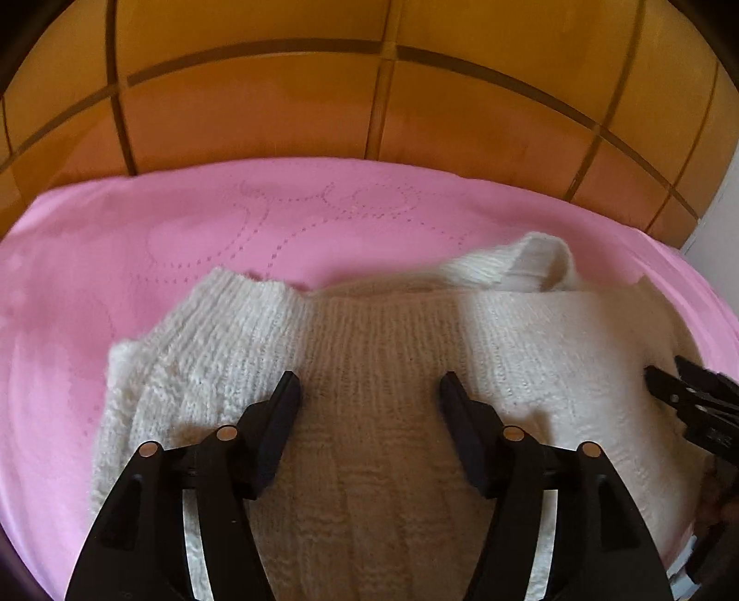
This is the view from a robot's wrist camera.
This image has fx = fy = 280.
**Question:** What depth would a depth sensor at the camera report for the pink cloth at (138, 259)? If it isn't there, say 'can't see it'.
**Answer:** 19.0 centimetres

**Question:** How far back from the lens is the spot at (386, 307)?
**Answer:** 14.9 centimetres

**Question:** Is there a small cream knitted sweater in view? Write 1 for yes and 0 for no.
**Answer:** 1

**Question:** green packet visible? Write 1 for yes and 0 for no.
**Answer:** 0

